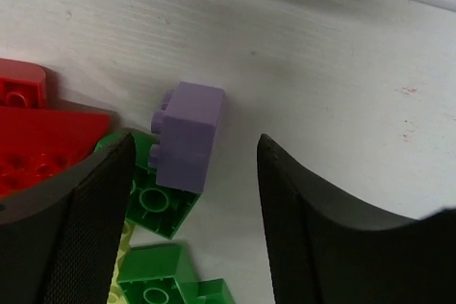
Q: What's the depth to the purple brick seen at [186, 125]? Measure in centimeters. Roughly is fine. Number only.
A: 13
Q: How long would the purple brick seen at [186, 125] be if I held it up to a ruler? Measure in centimeters. Roughly is fine. Number only.
A: 4
Q: Distance of the green brick seen at [158, 279] relative to the purple brick seen at [186, 125]? Measure in centimeters. Roughly is fine. Number only.
A: 10
Q: From the camera, how far is the green brick seen at [158, 279]? Measure in centimeters. Roughly is fine. Number only.
A: 19
